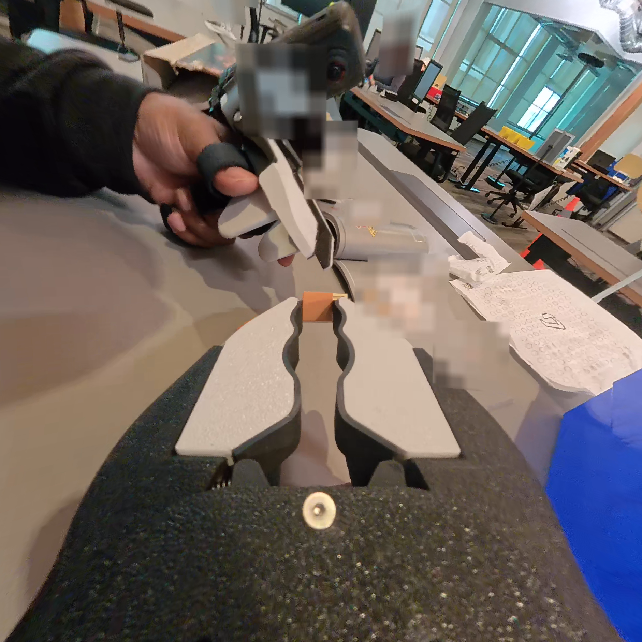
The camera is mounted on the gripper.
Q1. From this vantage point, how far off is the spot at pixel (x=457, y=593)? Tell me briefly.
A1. The range from the camera to the spot at pixel (x=457, y=593) is 4.1 cm.

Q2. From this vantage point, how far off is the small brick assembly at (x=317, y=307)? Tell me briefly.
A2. The range from the camera to the small brick assembly at (x=317, y=307) is 14.4 cm.

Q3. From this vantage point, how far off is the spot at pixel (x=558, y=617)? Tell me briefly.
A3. The range from the camera to the spot at pixel (x=558, y=617) is 3.9 cm.

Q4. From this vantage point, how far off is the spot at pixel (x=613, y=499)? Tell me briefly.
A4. The range from the camera to the spot at pixel (x=613, y=499) is 14.8 cm.

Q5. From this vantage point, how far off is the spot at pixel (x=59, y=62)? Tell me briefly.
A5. The range from the camera to the spot at pixel (x=59, y=62) is 18.9 cm.

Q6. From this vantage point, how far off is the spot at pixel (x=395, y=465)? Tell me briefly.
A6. The range from the camera to the spot at pixel (x=395, y=465) is 6.1 cm.

